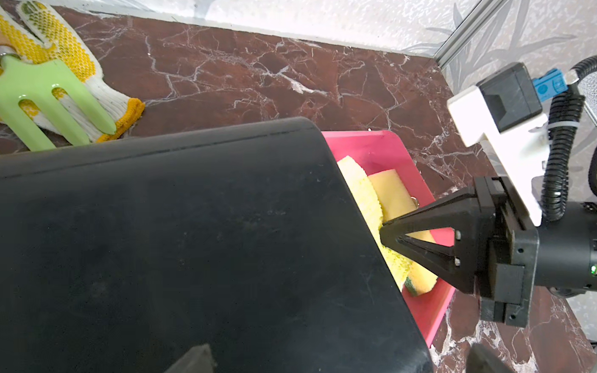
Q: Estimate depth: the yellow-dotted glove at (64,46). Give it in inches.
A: 13.7 in
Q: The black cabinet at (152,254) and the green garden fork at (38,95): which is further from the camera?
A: the green garden fork
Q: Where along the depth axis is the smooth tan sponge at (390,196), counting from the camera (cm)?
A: 28.2 cm
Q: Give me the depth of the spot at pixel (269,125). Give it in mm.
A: 182 mm
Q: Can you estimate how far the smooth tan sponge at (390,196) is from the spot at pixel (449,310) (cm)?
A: 23.7 cm
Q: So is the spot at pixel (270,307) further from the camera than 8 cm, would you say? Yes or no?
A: yes
